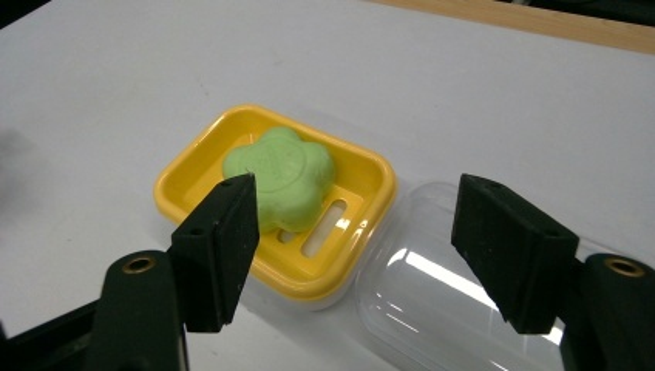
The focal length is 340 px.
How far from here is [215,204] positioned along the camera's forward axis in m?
0.08

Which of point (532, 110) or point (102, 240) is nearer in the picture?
point (102, 240)

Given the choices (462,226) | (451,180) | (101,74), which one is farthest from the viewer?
(101,74)

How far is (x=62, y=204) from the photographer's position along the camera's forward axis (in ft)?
0.81

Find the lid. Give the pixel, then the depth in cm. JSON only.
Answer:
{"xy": [433, 285], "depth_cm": 18.4}

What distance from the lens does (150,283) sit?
0.200 ft

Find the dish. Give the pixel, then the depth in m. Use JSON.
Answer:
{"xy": [184, 181], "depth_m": 0.214}

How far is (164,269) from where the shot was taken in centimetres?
6.5

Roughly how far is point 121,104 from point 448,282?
0.31 meters

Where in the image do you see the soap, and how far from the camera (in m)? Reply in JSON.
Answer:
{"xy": [283, 175], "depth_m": 0.181}

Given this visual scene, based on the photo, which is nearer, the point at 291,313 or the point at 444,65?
the point at 291,313

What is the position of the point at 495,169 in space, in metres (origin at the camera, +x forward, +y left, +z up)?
(0.223, -0.112, 0.011)

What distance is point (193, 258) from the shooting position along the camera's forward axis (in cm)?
6.8

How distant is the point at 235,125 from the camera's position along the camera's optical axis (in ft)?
0.77

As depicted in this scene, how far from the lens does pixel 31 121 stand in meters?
0.31

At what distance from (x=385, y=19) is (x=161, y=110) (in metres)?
0.23

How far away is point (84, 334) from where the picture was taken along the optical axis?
0.06 meters

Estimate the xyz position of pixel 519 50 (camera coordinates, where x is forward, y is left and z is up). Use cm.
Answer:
(28.8, -16.6, 11.6)

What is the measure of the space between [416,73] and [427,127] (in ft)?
0.21

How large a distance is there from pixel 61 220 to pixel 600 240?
1.147 feet
